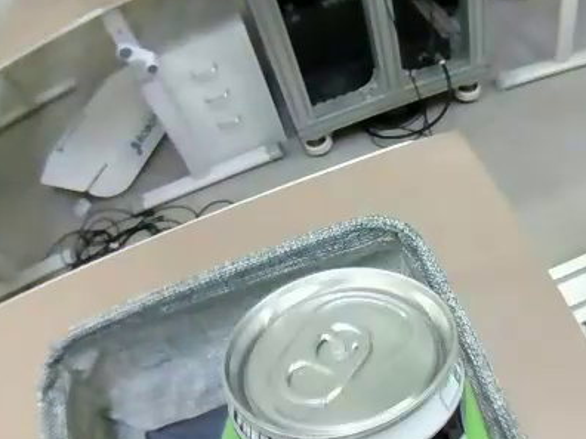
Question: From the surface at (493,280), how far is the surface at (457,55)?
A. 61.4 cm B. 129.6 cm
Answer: B. 129.6 cm

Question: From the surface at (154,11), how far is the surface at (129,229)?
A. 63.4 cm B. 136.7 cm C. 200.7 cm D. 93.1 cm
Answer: A. 63.4 cm

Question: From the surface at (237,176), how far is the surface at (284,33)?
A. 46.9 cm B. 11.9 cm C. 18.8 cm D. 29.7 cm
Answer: A. 46.9 cm

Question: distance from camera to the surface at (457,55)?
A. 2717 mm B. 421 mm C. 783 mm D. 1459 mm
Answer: D. 1459 mm

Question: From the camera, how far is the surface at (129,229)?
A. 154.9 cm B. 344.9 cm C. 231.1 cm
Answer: A. 154.9 cm

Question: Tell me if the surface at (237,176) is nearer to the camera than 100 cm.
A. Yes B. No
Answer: B. No

